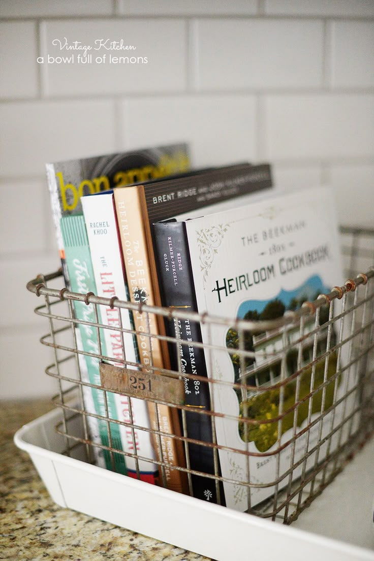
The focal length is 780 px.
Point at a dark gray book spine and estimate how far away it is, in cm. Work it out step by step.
Position in the image: (186, 354)
Endpoints: (168, 224), (213, 502)
Size in pixels = √((213 - 168)² + (502 - 224)²) = 282 px
Real size ≈ 23.8 cm
Depth = focal length · real size / size in pixels = 780 · 23.8 / 282 = 65.8 cm
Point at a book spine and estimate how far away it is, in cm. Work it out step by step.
Position in the image: (148, 326)
Endpoints: (125, 189), (177, 490)
Size in pixels = √((177 - 125)² + (490 - 189)²) = 305 px
Real size ≈ 25.9 cm
Depth = focal length · real size / size in pixels = 780 · 25.9 / 305 = 66.2 cm
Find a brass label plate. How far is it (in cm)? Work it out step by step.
Position in the image: (142, 384)
Endpoints: (100, 373), (183, 394)
Size in pixels = √((183 - 100)² + (394 - 373)²) = 86 px
Real size ≈ 7.2 cm
Depth = focal length · real size / size in pixels = 780 · 7.2 / 86 = 65.3 cm
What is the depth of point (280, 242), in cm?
74.7
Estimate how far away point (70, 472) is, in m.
0.705
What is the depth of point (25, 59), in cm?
88.1
